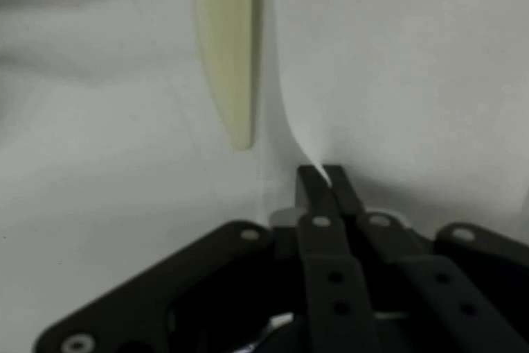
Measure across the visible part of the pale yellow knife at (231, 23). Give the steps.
Real span ≈ 1.8 cm
Edges: (196, 22), (252, 24)
Span in pixels = sqrt((252 - 196)^2 + (24 - 22)^2) = 56 px
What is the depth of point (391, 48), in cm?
14.6
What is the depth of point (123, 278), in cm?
22.8
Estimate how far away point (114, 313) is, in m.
0.093
